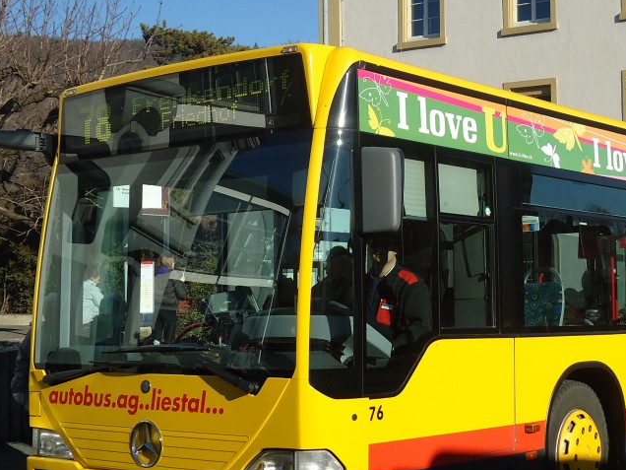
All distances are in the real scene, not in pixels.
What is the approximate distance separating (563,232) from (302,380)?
2.91m

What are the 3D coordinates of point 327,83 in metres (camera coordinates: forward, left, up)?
(6.78, -0.08, 0.85)

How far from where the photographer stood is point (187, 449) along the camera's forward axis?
6.84 m

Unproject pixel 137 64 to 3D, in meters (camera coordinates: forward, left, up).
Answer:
(38.80, 5.57, 5.43)

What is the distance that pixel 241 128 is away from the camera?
23.0 ft

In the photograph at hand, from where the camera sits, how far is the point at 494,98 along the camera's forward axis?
8114 millimetres

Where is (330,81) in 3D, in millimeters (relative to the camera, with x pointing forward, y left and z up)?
(6782, -98, 866)

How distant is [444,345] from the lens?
723 cm

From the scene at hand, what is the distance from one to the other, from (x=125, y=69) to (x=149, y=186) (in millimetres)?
29398

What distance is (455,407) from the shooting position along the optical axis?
729 cm

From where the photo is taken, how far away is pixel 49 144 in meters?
8.11

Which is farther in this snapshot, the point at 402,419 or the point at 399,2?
the point at 399,2

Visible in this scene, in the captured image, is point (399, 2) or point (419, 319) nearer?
point (419, 319)

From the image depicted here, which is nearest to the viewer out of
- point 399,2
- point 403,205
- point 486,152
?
point 403,205

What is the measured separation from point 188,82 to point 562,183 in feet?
9.47

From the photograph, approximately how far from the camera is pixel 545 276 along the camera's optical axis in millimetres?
8264

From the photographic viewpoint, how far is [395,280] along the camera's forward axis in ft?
22.7

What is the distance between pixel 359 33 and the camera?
31138 millimetres

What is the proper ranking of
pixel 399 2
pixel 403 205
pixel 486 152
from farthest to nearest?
pixel 399 2 > pixel 486 152 > pixel 403 205

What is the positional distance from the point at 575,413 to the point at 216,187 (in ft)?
10.7

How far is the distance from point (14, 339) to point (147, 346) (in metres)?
14.0

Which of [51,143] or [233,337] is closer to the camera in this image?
[233,337]

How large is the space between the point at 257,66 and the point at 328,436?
2.18 meters
